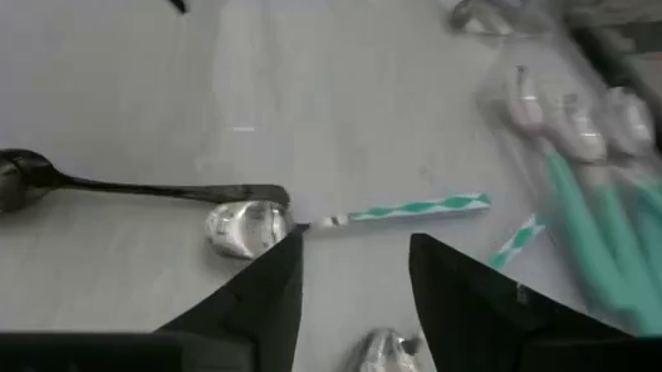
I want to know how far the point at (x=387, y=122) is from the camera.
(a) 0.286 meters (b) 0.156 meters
(a)

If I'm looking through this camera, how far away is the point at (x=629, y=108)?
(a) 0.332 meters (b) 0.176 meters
(a)

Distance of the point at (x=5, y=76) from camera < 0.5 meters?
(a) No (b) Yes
(b)

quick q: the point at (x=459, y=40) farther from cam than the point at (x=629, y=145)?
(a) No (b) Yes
(b)

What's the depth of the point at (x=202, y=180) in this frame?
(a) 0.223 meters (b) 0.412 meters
(a)

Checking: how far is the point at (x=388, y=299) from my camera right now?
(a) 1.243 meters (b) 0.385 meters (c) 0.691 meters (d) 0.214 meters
(d)

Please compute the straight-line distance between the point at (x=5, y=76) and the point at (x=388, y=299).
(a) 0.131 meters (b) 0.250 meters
(b)

